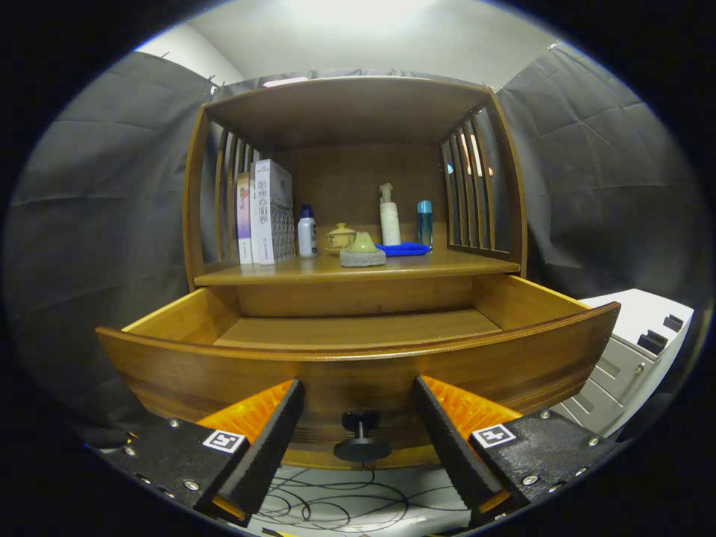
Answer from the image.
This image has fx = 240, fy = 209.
Q: How far off is the spot at pixel 298,327 from whoever took this picture (m)?
A: 0.404m.
Q: Between the top shelf board seen at 347,104 and the wooden drawer seen at 358,369, which is nearer the lens?
A: The wooden drawer.
Q: In this picture, how far from the camera is the white pump bottle seen at 389,216 (m)?
A: 0.575m.
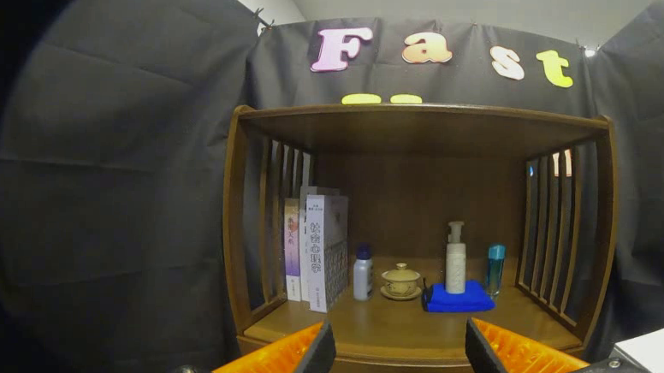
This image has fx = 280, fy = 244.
Q: How far off is the small bottle seen at 364,273 from whoever took this picture (m)?
A: 0.528m.
Q: Between the countertop seen at 388,326 and the pump bottle seen at 454,257, which is nearer the lens?
A: The countertop.
Q: In this picture, how far from the camera is the spot at pixel 423,74 (m)?
A: 1.096m.
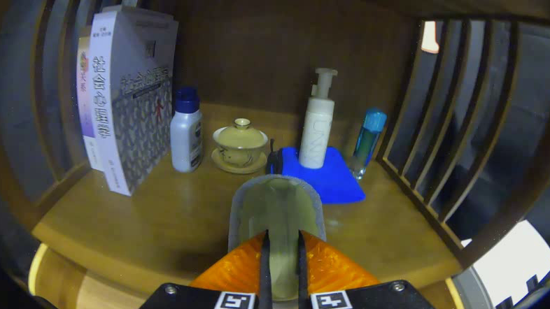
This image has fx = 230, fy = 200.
Q: How far off is the blue cap seen at 186,101 from whoever took this picture (m)?
A: 0.269m.
Q: Between the spot at pixel 103,193 and the small blue-capped bottle seen at 367,142, which is nearer the lens?
A: The spot at pixel 103,193.
Q: In this picture, how far from the camera is the wooden countertop seen at 157,219 (m)?
A: 0.231m.
